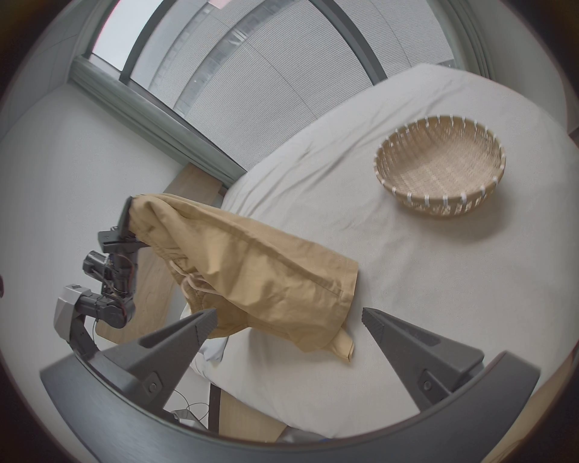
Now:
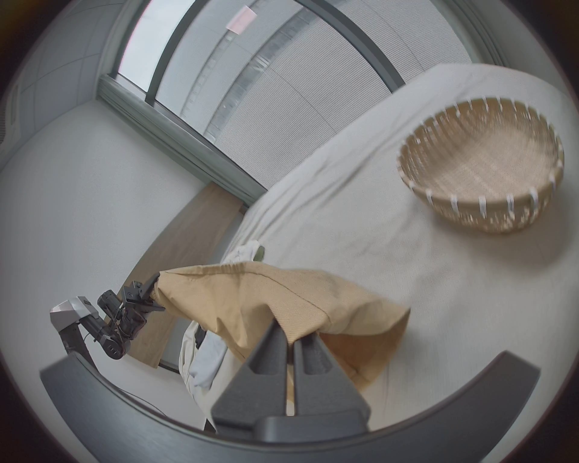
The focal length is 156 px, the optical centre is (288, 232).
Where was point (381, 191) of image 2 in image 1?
[359, 181]
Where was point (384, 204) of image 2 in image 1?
[361, 191]
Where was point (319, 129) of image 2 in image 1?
[300, 113]
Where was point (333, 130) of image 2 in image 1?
[314, 114]
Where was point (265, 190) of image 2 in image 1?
[244, 171]
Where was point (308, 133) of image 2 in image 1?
[290, 116]
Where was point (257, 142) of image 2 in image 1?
[238, 123]
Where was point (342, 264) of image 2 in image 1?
[330, 237]
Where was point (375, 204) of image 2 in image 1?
[355, 191]
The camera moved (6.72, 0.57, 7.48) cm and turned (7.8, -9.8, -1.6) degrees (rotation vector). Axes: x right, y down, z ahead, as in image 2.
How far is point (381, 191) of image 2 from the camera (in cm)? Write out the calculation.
Match in image 1: (359, 181)
Lens distortion: too large to triangulate
Depth ≈ 30.9 cm
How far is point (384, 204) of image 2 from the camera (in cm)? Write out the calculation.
Match in image 1: (361, 191)
Lens distortion: too large to triangulate
Depth ≈ 28.4 cm
